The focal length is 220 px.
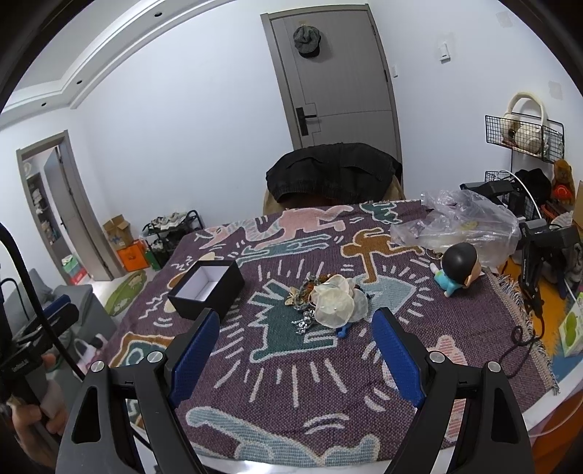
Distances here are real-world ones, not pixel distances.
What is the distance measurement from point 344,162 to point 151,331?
0.780 meters

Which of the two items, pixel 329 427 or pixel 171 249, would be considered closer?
pixel 329 427

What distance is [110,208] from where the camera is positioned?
2.008 m

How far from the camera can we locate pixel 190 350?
7.8 cm

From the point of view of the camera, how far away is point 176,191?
1.912 metres

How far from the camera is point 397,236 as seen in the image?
420 millimetres

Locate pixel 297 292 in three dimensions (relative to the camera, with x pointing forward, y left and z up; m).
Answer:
(0.392, -0.003, -0.073)

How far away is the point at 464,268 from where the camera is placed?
0.256m

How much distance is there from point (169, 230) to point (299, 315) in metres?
1.958

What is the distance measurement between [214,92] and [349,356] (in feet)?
6.544

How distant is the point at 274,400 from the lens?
23.6 centimetres

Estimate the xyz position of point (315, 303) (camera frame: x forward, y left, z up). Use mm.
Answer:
(332, -30, -80)

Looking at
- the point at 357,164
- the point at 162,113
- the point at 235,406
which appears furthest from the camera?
the point at 162,113

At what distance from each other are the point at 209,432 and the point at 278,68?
78.21 inches

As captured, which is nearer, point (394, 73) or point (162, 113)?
point (394, 73)

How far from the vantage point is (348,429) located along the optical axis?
0.186 m

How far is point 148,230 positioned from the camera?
1.878 metres

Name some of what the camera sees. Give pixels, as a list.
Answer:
- black box (206, 287)
